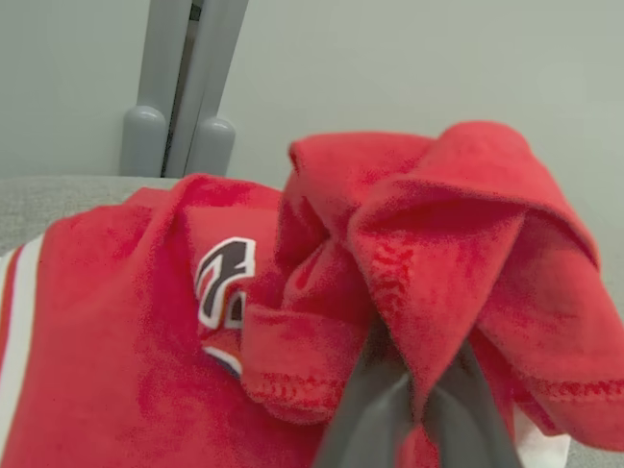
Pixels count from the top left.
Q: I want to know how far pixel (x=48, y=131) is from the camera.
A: 20.7 inches
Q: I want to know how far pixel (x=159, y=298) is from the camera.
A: 5.5 inches
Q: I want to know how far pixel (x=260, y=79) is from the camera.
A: 20.9 inches
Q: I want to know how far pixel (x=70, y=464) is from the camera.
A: 4.4 inches
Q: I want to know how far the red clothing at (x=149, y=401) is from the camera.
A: 4.8 inches
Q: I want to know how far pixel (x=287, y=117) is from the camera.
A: 22.6 inches
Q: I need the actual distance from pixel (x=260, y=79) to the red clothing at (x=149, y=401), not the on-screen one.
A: 18.0 inches
